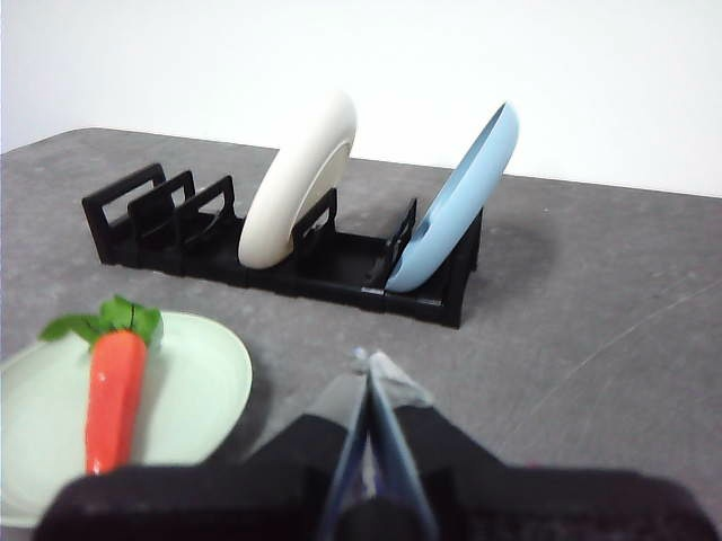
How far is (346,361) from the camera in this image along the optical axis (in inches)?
16.72

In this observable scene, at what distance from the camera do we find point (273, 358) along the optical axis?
42.9cm

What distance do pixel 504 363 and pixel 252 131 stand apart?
64.8 centimetres

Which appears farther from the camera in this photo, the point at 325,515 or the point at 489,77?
the point at 489,77

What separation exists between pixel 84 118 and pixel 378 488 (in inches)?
42.79

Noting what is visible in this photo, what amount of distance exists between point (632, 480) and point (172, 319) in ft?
1.414

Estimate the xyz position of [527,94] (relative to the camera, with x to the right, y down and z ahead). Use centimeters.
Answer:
(22.0, -24.5, 71.4)

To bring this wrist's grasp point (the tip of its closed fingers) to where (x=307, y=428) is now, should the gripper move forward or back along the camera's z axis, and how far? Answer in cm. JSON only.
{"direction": "back", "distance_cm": 4.3}

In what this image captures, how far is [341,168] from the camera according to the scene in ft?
1.737

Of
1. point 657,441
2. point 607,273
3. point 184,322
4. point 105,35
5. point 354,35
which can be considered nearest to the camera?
point 657,441

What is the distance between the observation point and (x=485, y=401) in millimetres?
383

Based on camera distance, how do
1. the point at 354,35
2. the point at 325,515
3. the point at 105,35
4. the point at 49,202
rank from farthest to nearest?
1. the point at 105,35
2. the point at 354,35
3. the point at 49,202
4. the point at 325,515

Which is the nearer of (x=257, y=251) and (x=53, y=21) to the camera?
(x=257, y=251)

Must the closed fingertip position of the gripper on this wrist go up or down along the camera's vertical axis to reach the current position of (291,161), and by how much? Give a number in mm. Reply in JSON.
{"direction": "up", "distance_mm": 113}

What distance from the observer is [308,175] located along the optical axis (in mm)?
428

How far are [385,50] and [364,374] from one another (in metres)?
0.722

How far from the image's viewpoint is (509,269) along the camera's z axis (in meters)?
0.543

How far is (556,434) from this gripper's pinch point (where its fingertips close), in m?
0.274

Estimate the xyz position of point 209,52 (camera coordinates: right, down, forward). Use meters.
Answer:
(-0.264, -0.356, 0.839)

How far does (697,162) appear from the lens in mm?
683

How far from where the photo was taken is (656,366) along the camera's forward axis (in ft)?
1.354

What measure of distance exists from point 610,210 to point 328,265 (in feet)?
1.246

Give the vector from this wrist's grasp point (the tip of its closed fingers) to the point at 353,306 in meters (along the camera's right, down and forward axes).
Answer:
(-0.016, 0.010, 0.355)

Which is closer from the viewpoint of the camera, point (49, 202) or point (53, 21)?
point (49, 202)

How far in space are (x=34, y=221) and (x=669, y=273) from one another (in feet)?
2.448

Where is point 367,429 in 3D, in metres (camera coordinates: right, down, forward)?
(-0.001, 0.038, 0.119)

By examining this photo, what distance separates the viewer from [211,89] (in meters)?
0.872
